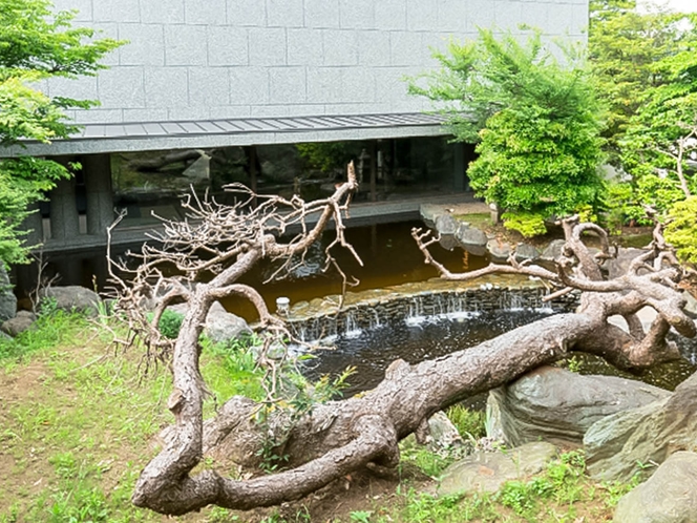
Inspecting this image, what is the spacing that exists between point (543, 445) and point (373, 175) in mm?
13740

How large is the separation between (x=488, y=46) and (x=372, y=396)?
10222mm

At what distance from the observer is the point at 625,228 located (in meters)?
14.7

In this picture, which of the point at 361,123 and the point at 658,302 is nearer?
the point at 658,302

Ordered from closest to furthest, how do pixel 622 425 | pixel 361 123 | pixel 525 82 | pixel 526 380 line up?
pixel 622 425
pixel 526 380
pixel 525 82
pixel 361 123

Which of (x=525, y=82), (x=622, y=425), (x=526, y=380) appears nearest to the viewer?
(x=622, y=425)

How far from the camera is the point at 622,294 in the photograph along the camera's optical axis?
6.71m

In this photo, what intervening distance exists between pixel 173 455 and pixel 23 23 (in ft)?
24.5

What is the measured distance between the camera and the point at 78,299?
355 inches

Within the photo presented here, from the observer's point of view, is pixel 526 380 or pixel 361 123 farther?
pixel 361 123

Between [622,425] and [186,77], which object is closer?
[622,425]

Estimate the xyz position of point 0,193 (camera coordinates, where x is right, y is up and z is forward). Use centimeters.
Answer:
(-383, 75, 728)

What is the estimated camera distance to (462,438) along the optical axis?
6.24m

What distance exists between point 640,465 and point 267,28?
46.4ft

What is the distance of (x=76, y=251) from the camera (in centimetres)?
1345

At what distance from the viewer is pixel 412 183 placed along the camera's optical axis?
60.0 ft

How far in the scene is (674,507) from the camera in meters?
2.88

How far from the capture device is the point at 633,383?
233 inches

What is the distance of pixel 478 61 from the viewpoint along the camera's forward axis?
15062 mm

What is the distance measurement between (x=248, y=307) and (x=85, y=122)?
667 centimetres

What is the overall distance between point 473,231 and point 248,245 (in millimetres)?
10172

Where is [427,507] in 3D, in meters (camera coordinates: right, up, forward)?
(0.48, -1.48, 3.96)

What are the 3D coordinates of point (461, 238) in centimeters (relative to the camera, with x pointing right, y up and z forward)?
(256, 51, 1497)
